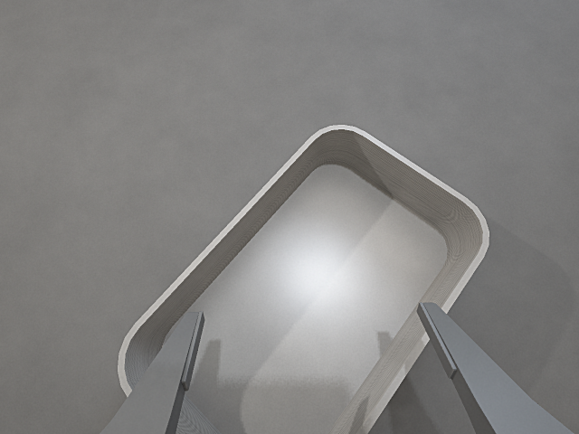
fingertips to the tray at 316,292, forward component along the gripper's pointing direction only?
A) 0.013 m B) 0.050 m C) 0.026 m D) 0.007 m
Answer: B
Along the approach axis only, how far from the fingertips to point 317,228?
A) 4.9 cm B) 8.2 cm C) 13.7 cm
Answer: B
